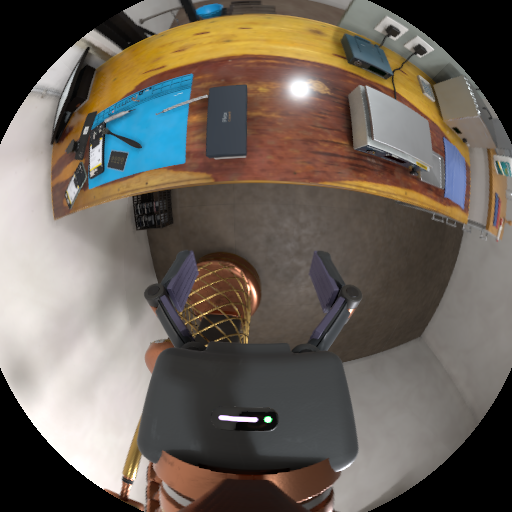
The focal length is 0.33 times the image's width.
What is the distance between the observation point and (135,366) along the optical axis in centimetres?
80.3

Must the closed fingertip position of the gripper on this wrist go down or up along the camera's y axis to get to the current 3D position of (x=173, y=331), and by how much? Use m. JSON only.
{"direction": "down", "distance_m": 0.034}

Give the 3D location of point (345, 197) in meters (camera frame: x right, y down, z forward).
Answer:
(0.628, -0.410, 1.017)

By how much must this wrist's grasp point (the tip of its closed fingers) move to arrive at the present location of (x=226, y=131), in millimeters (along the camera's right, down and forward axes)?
(-48, -217, 93)

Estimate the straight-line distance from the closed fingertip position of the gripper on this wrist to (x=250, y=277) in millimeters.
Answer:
922

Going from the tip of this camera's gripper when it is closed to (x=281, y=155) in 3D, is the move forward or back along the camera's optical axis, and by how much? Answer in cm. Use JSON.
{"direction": "forward", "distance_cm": 15.4}

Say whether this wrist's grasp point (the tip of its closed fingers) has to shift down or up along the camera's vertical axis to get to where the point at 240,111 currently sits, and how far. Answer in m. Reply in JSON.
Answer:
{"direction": "up", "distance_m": 0.254}

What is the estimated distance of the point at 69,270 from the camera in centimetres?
43.0

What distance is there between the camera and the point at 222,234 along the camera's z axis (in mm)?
1132

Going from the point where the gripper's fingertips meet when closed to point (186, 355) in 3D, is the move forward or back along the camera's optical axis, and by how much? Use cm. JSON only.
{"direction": "back", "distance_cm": 8.8}

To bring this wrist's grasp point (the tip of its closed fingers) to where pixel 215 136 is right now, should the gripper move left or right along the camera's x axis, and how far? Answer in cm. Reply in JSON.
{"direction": "left", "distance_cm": 6.7}

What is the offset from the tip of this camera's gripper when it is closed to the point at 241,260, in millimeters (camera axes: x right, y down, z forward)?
(-94, 25, 979)

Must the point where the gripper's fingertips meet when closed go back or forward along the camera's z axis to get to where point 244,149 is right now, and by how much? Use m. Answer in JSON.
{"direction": "forward", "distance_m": 0.106}

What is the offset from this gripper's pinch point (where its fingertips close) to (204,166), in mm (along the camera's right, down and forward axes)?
(-103, -187, 163)

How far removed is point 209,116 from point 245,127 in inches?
2.77

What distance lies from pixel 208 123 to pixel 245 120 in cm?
6.5

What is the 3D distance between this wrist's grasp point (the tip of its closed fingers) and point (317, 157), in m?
0.287

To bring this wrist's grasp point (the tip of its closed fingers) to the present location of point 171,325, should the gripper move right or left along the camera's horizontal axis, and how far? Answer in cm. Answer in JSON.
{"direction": "left", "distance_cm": 4.0}

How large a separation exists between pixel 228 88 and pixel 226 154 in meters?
0.141

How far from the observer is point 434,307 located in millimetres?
1475
